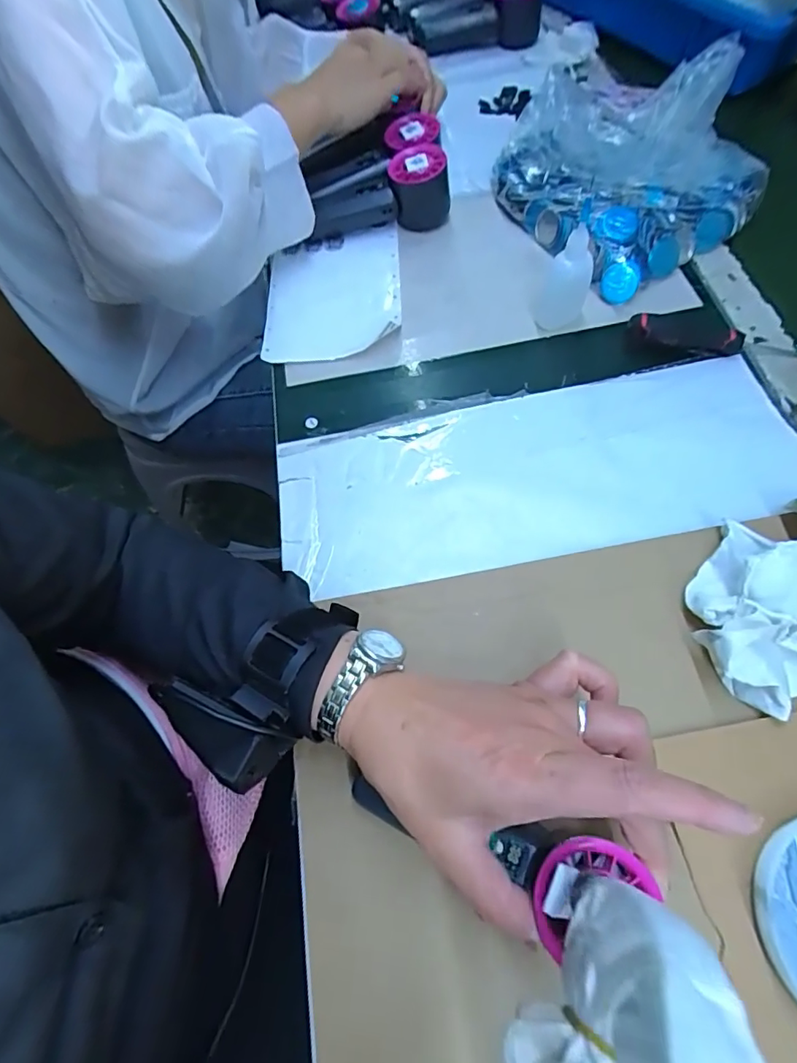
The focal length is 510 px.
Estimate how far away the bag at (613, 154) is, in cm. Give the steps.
Opposite edges: (493, 171), (769, 171)
True size: about 26.3 cm
Size in pixels = 769 - 493 = 276 px
Distance = focal length * true size / size in pixels = 510 * 26.3 / 276 = 48.6 cm
